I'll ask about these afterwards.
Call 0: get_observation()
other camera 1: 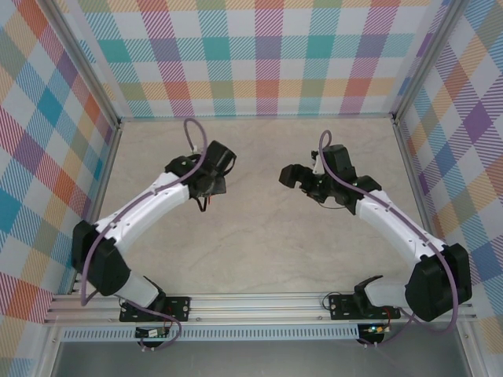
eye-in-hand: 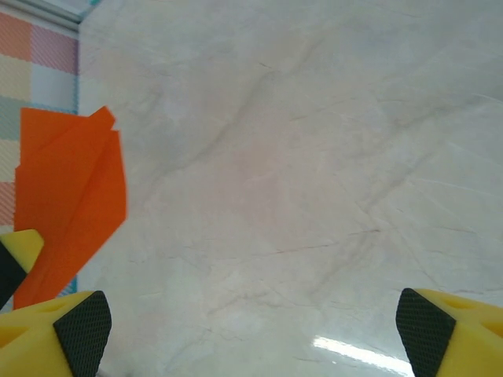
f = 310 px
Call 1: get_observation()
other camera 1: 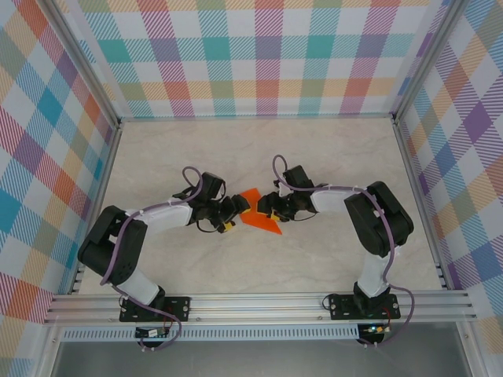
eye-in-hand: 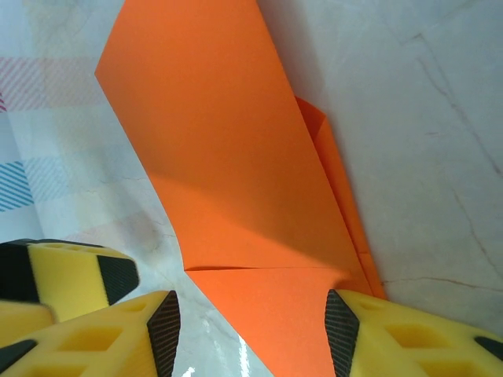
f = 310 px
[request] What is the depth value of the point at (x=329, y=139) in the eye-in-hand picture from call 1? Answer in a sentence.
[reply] From the lens, the point at (x=329, y=139) in the eye-in-hand picture from call 1 is about 8.0 cm away.
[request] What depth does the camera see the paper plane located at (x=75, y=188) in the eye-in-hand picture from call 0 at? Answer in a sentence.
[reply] The camera's distance to the paper plane located at (x=75, y=188) in the eye-in-hand picture from call 0 comes out to 27.2 cm.
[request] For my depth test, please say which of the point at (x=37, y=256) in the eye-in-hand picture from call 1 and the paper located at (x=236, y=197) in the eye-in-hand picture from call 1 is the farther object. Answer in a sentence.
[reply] From the camera's viewpoint, the farther of the point at (x=37, y=256) in the eye-in-hand picture from call 1 and the paper located at (x=236, y=197) in the eye-in-hand picture from call 1 is the point at (x=37, y=256) in the eye-in-hand picture from call 1.
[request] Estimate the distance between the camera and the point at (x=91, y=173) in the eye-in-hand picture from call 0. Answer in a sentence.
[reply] From where the picture was taken, the point at (x=91, y=173) in the eye-in-hand picture from call 0 is about 28.0 cm away.
